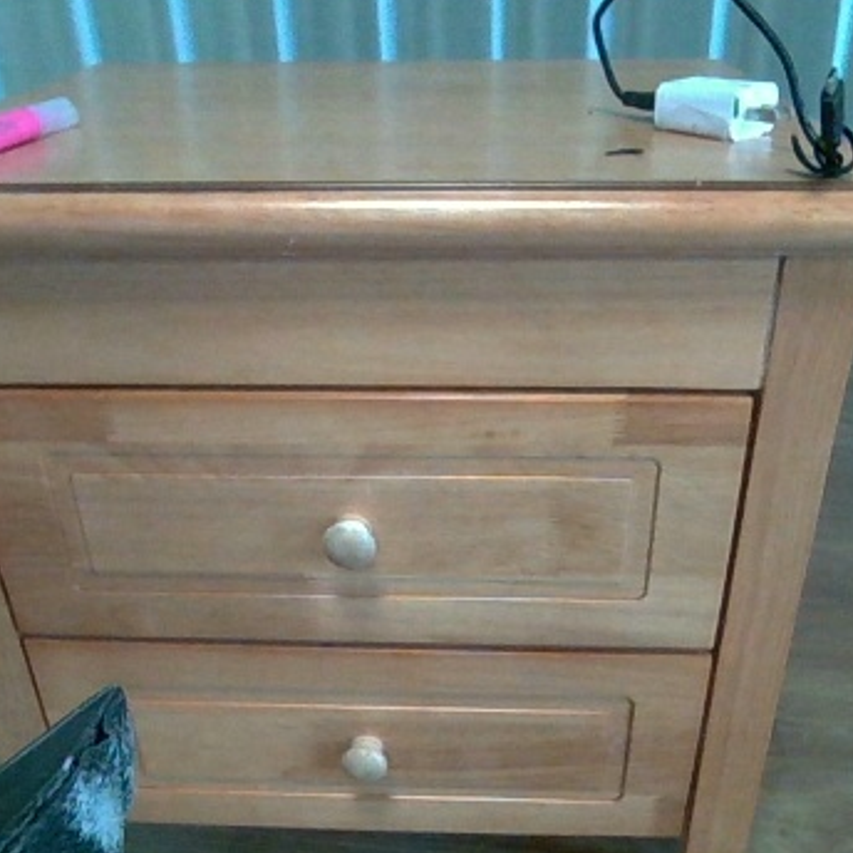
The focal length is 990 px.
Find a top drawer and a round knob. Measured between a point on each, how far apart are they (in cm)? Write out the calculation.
Top drawer: at (251, 323), depth ≈ 42.8 cm
Round knob: at (350, 541), depth ≈ 46.4 cm
Offset in the image plane ≈ 10.4 cm
Depth offset = 46.4 - 42.8 = 3.6 cm
Total distance = √(offset in the image plane² + depth offset²) = √(10.4² + 3.6²) = 11.0 cm
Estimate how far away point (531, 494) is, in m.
0.464
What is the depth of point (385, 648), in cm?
52.0
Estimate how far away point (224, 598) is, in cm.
50.6
